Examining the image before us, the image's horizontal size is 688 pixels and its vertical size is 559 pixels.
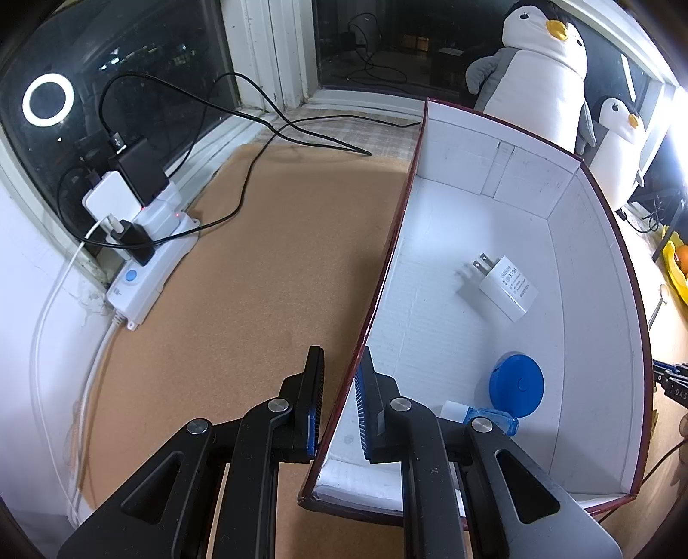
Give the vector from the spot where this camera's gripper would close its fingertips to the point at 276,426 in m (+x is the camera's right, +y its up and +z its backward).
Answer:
(-0.019, -0.009, 0.059)

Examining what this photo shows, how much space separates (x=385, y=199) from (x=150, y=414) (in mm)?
307

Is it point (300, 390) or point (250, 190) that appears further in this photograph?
point (250, 190)

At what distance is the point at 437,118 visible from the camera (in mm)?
214

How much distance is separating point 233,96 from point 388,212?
1.205 ft

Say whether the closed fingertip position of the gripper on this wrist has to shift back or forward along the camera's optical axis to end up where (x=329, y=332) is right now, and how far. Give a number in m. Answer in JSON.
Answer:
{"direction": "forward", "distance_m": 0.066}

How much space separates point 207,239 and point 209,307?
0.08 metres

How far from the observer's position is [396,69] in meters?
0.43

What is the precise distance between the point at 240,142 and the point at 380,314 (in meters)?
0.34

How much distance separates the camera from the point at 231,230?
0.832 feet

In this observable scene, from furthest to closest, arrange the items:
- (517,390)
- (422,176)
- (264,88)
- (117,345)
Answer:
(264,88) > (422,176) > (117,345) > (517,390)

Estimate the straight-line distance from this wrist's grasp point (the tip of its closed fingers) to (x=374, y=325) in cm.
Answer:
7.1

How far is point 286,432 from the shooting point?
2.79 inches

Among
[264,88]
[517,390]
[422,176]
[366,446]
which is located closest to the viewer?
[366,446]

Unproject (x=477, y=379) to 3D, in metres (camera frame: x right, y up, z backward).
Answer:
(0.104, -0.071, -0.170)

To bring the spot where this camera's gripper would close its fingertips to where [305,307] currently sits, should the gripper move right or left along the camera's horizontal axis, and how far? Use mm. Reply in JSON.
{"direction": "left", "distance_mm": 27}

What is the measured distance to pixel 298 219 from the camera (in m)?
0.26

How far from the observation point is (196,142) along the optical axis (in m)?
0.32

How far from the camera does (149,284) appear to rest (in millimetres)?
202

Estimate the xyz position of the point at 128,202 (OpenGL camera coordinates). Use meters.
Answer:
(-0.203, 0.080, -0.185)

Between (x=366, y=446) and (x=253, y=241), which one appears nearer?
(x=366, y=446)

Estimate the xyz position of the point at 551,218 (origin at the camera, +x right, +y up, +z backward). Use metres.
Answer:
(0.262, 0.083, -0.240)

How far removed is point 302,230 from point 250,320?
10.0cm

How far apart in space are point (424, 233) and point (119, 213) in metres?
0.29

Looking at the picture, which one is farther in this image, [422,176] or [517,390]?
[422,176]

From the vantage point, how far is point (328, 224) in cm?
25.1

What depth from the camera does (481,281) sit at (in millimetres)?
212
